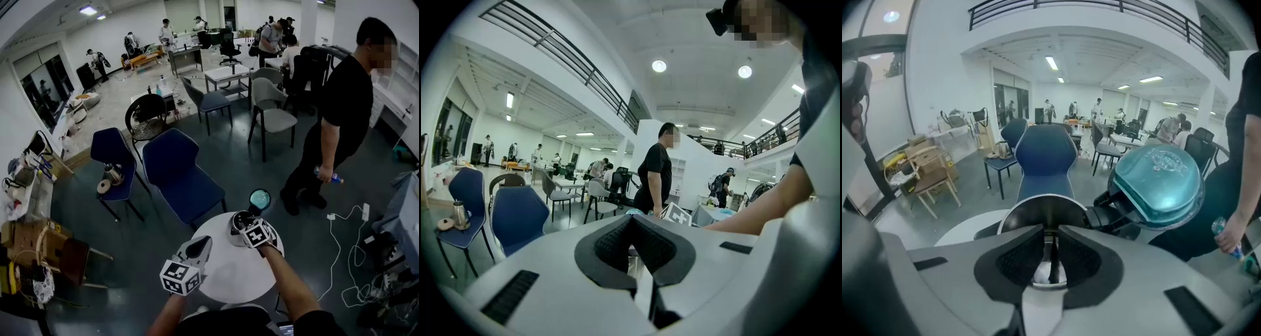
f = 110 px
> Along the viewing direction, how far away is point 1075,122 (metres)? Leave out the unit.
6.4
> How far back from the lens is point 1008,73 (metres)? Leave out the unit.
3.8
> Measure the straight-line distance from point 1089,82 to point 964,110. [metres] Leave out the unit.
6.2
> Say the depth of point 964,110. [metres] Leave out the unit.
2.3
